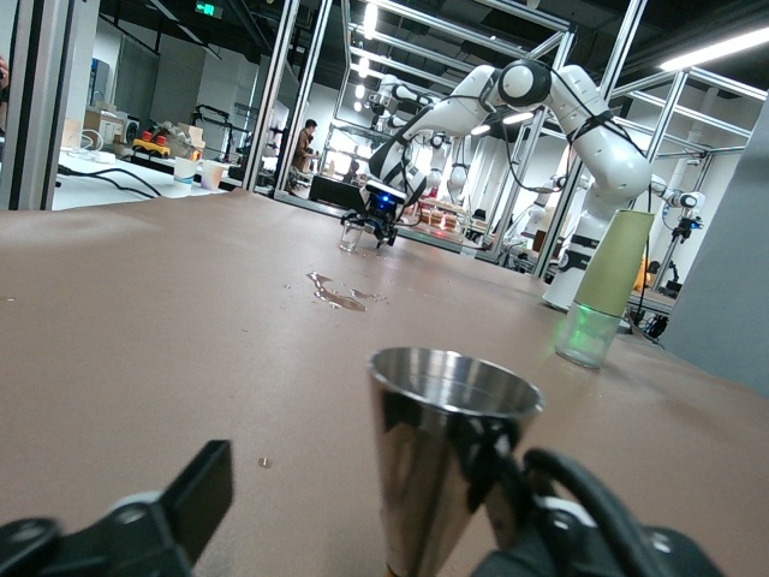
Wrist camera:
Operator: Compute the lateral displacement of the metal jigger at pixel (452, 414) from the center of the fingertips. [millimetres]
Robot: From here, 28 mm to the right.
